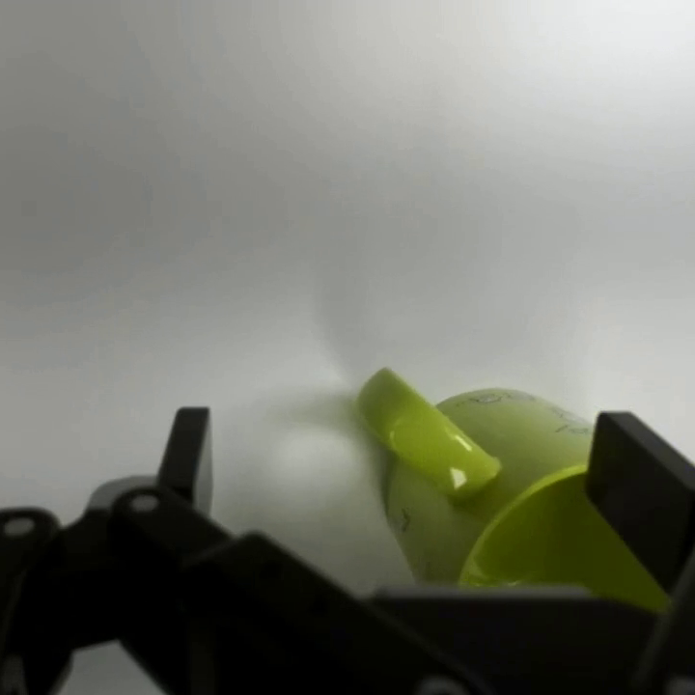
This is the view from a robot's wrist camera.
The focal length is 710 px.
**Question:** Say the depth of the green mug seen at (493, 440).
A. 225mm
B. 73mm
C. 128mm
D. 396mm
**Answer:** A

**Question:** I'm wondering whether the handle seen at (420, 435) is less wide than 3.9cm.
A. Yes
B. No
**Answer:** A

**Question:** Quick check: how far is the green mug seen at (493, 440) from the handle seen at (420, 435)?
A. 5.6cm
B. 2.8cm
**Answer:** B

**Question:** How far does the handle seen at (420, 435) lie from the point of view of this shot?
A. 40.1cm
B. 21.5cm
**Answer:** B

